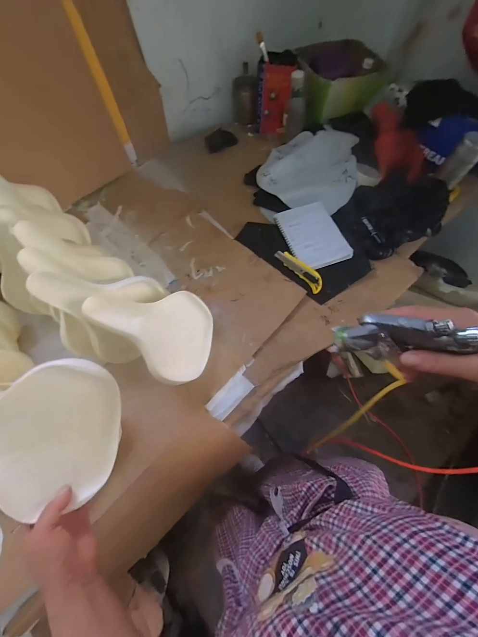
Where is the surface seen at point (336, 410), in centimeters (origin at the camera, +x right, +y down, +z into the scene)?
(43.7, 41.1, 121.2)

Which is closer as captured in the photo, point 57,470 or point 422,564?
point 422,564

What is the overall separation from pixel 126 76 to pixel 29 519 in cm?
98.2

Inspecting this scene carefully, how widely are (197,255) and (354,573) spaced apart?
2.191 ft

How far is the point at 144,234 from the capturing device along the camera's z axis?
30.33 inches

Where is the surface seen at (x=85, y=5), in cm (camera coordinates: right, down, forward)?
(-34.3, -70.1, 60.6)

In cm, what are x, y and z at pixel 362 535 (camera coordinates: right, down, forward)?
(11.5, 20.2, 25.3)

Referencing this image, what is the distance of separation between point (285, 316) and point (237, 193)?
16.69 inches

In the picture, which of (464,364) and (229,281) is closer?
(464,364)

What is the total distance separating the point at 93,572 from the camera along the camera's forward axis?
318mm

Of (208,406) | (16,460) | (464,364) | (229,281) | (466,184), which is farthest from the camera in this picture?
(466,184)

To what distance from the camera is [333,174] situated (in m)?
0.80

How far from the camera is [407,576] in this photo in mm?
209

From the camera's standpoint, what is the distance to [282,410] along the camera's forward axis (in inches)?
48.88

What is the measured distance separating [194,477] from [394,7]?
147.1 centimetres

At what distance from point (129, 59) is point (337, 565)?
42.40 inches

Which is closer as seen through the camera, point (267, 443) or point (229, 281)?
point (229, 281)

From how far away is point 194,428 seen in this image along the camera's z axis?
613 mm

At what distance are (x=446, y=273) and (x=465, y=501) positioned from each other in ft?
2.91

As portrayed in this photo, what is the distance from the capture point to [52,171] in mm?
772

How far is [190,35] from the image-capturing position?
0.79 m

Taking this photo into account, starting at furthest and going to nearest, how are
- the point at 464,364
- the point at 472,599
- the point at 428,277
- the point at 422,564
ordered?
the point at 428,277 → the point at 464,364 → the point at 422,564 → the point at 472,599

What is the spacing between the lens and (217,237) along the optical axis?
74.5cm
